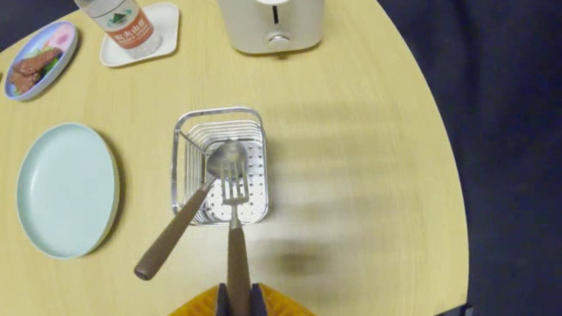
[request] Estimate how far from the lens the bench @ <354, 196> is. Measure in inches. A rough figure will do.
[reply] 11 in
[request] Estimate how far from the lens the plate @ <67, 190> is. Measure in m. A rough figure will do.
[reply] 0.29 m
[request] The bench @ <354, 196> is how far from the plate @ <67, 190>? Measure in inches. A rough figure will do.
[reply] 14 in
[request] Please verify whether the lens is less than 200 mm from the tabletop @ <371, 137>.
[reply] no
